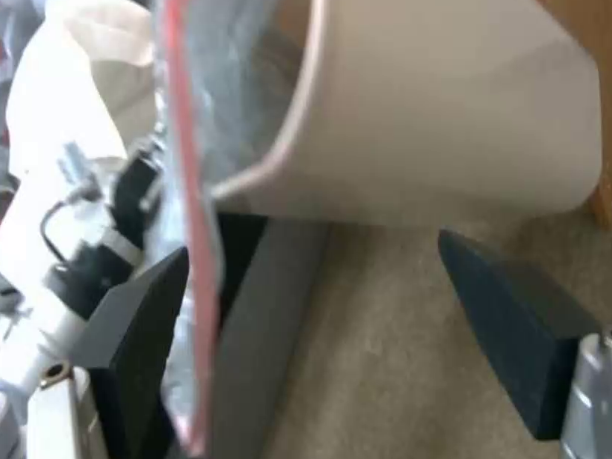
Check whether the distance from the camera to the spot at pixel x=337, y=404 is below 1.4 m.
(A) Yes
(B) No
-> (A) Yes
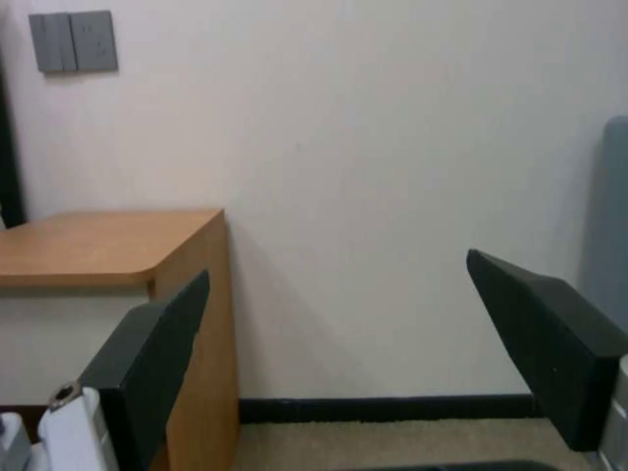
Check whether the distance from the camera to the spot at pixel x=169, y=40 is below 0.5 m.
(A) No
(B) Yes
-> (A) No
